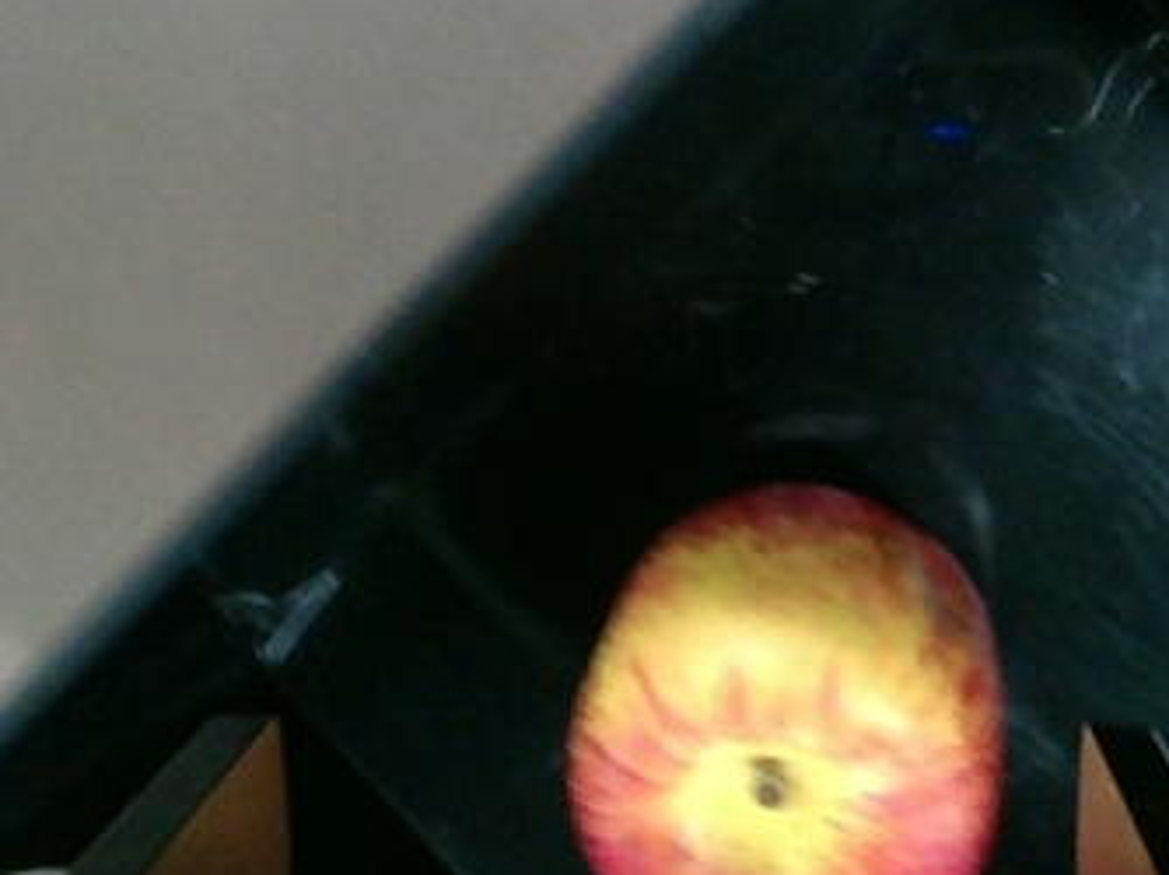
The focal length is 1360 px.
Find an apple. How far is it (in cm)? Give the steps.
Position in the image: (792, 701)
Edge pixels: (568, 736), (1002, 736)
Apparent size = 1002 − 568 = 434 px
True size ≈ 6.7 cm
Depth = focal length × true size ÷ apparent size = 1360 × 6.7 ÷ 434 = 21.0 cm
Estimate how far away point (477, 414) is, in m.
0.27
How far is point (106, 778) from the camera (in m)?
0.23
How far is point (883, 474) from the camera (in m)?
0.26
